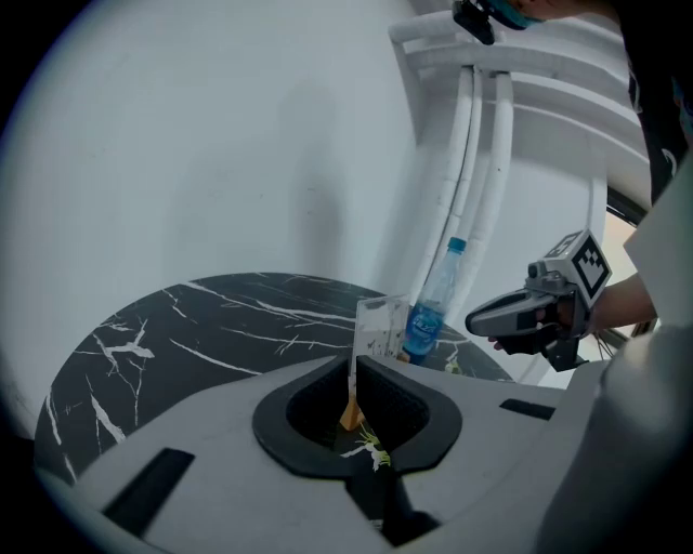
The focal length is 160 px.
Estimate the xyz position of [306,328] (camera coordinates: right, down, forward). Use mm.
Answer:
(-80, 99, 294)

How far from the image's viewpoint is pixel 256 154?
336mm

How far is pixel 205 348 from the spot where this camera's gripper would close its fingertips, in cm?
22.8

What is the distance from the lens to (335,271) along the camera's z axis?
0.71 meters

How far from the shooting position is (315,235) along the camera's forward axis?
576 millimetres

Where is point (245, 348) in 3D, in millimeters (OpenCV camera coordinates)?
(-153, 108, 205)

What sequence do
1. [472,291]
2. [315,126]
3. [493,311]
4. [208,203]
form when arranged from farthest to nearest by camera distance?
[472,291] > [315,126] > [208,203] > [493,311]

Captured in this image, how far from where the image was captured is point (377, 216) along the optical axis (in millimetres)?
789

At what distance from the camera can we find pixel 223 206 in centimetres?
33.4

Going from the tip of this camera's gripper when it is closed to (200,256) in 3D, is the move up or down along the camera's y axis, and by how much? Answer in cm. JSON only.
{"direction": "up", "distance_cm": 10.1}

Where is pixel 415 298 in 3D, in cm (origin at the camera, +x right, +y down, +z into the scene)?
(29.9, 10.2, 71.1)

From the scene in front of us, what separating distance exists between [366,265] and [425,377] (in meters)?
0.81

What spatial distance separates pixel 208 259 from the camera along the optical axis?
348 mm

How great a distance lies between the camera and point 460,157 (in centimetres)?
52.7

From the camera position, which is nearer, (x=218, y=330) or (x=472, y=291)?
(x=218, y=330)

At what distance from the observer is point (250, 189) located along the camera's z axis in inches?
14.47

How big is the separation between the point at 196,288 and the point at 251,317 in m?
0.17

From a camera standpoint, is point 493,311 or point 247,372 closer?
point 493,311

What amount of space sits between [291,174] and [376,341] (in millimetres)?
501

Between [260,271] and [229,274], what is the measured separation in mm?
95

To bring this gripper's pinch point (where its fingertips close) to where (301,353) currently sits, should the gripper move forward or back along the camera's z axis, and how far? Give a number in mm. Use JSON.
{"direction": "forward", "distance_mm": 123}

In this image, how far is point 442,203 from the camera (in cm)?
60.2

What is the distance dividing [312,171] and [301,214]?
0.15 meters

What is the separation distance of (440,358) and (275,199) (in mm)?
578

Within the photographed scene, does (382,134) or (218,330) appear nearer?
(218,330)

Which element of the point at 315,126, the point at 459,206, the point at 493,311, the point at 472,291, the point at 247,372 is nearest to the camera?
the point at 493,311

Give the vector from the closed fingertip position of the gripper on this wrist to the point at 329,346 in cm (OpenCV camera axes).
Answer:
(-4.2, 6.8, 15.4)
